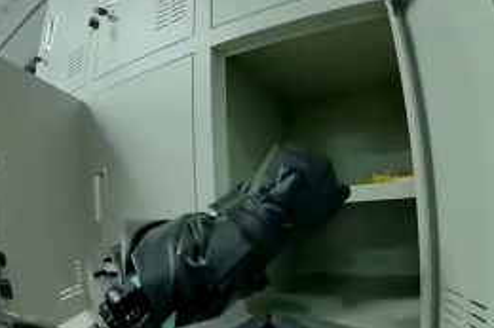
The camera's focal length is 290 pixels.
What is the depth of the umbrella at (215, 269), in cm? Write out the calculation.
Actual size ≈ 7.2 cm
Opposite edges: (183, 214), (235, 303)
Size in pixels = √((235 - 183)² + (303 - 214)²) = 103 px
Distance = focal length · actual size / size in pixels = 290 · 7.2 / 103 = 20.3 cm
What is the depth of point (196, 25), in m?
0.396
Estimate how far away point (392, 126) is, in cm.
64.8
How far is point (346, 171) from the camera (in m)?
0.688
